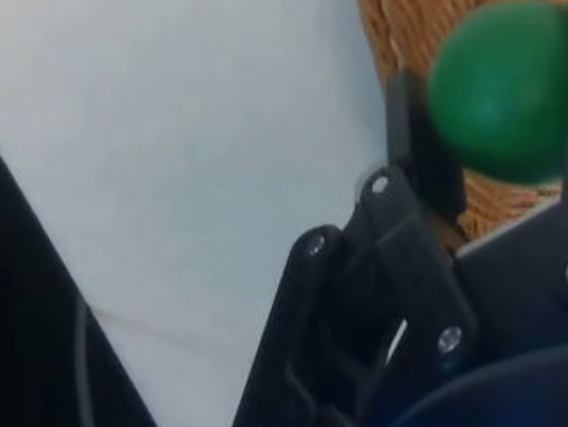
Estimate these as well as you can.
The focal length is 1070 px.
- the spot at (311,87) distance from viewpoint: 49 cm
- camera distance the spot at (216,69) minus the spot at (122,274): -12 cm
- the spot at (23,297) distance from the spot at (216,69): 121 cm
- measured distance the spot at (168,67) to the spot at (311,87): 7 cm
